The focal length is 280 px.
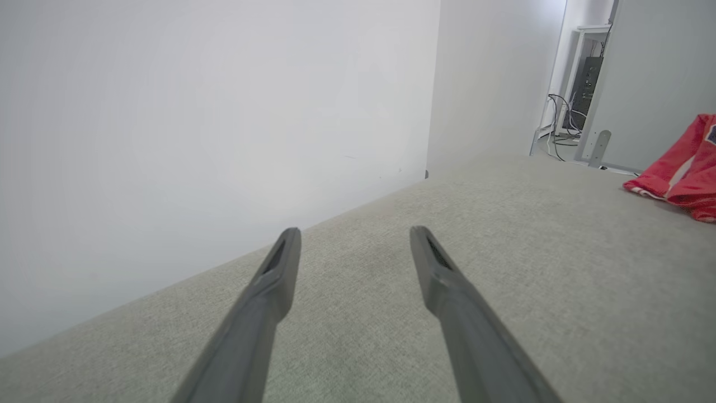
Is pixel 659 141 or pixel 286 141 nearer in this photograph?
pixel 286 141

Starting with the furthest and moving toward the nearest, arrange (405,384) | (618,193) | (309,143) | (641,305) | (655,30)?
1. (655,30)
2. (309,143)
3. (618,193)
4. (641,305)
5. (405,384)

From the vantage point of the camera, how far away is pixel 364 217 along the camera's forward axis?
0.33 meters

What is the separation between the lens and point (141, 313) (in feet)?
0.74

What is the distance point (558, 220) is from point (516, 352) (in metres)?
0.29

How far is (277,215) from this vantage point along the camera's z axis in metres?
0.47

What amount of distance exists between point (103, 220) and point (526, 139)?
1.25 meters

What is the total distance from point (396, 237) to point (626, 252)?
205 mm

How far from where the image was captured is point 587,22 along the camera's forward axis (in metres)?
1.28

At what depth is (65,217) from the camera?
11.22 inches

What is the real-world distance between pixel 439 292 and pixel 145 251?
40.0 cm

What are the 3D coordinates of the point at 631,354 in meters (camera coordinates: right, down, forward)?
(0.165, 0.097, 0.156)

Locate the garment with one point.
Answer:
(679, 173)

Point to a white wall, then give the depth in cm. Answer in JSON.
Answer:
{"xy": [196, 140], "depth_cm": 35.1}

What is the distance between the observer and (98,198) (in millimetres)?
300

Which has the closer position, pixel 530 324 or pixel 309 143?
pixel 530 324

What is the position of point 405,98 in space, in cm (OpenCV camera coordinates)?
(10.6, -20.2, 59.6)

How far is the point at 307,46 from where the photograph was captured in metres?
0.41

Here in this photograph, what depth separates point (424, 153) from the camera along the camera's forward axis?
2.313 ft
